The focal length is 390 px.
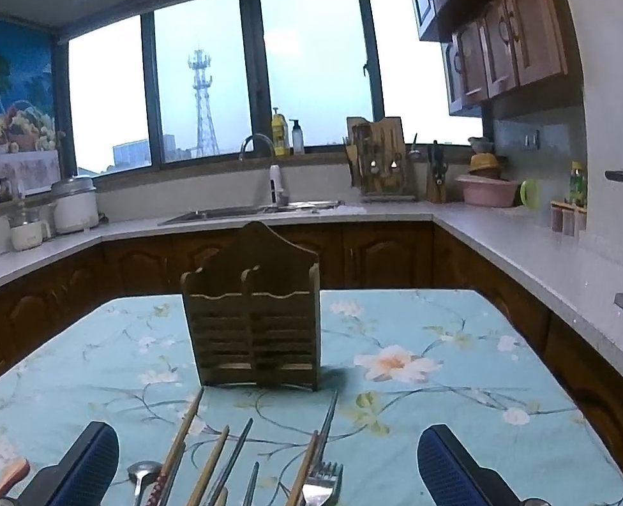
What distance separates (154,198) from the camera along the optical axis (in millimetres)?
2109

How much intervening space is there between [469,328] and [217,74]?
2.065 m

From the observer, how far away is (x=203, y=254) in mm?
1571

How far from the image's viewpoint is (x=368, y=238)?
151.1cm

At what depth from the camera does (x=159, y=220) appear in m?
1.908

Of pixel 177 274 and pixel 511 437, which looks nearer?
pixel 511 437

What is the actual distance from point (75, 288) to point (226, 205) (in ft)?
3.054

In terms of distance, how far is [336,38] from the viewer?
2.004 m

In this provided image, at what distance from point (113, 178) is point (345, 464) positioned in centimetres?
226.0

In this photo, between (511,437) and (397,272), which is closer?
(511,437)

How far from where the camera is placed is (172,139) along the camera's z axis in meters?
2.174

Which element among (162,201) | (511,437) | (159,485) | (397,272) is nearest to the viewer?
(159,485)

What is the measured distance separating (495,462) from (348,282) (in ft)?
4.189

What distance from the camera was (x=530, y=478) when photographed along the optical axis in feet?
0.833

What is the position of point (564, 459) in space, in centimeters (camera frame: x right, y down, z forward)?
(23.8, 17.0, 26.7)

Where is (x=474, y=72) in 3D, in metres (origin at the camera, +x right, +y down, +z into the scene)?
(0.698, -0.782, 1.450)

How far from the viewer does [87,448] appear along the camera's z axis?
0.079 metres
